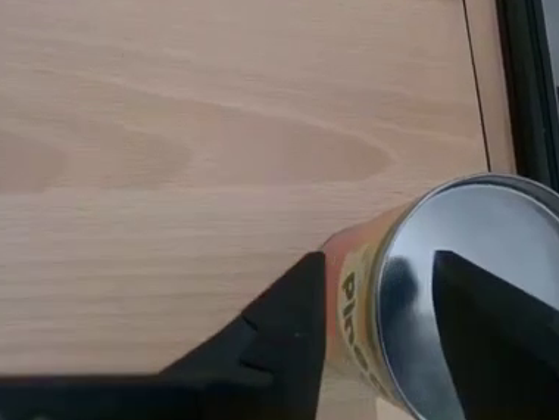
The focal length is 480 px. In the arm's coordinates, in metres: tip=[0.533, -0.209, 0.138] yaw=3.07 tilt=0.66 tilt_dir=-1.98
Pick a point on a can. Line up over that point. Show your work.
Can: at (493, 217)
Spot straight below the gripper: (377, 281)
Error right in the image ≈ 0.034 m
Error up in the image ≈ 0.017 m
Image right, in the arm's axes = (cos(yaw), sin(yaw)) = (cos(3.07), sin(3.07)) = (-0.997, 0.072)
Image up, in the arm's axes = (-sin(yaw), cos(yaw)) = (-0.072, -0.997)
Move = error right * image right + error up * image up = 0.034 * (-0.997, 0.072) + 0.017 * (-0.072, -0.997) = (-0.035, -0.015) m
New position = tip + move = (0.533, -0.209) + (-0.035, -0.015) = (0.498, -0.224) m
Distance to move = sqrt((-0.035)^2 + (-0.015)^2) = 0.038 m
Lined up before the move (within 0.02 m)? 0.038 >= 0.02, so no
